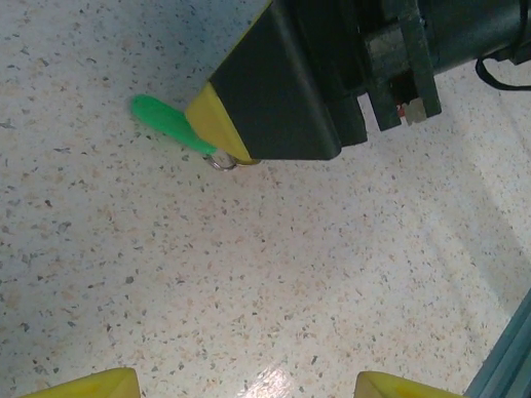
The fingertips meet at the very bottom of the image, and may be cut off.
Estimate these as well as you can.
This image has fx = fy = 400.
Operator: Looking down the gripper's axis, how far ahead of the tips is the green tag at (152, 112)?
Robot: Approx. 13.4 cm.
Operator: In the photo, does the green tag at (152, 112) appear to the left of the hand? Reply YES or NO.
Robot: YES
